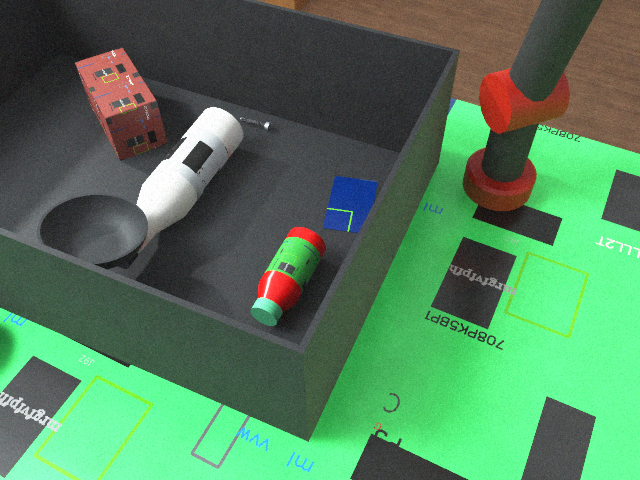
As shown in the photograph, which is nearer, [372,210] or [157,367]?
[372,210]

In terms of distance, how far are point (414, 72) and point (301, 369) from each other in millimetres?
397

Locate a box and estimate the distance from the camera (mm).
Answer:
[122,103], 792 mm

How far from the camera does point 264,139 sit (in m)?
0.855

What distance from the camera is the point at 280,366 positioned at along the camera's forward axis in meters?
0.503

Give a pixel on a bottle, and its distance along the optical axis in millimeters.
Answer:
(287,274), 665 millimeters

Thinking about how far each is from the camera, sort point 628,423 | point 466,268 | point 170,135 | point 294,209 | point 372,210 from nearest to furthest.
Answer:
point 372,210
point 628,423
point 466,268
point 294,209
point 170,135

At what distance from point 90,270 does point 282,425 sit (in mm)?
225

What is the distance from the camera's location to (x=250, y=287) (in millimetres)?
708

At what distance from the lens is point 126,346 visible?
61.9cm

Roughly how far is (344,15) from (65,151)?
1972mm

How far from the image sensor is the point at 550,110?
672 mm

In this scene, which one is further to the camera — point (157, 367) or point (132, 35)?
point (132, 35)

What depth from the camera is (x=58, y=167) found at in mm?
826

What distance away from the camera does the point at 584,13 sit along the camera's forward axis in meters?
0.558

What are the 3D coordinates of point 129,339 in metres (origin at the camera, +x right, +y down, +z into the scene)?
(-0.177, 0.093, 0.601)

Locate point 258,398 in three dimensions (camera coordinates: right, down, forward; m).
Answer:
(-0.055, 0.141, 0.574)

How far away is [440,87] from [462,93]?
1.718 meters

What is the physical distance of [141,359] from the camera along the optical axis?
629mm
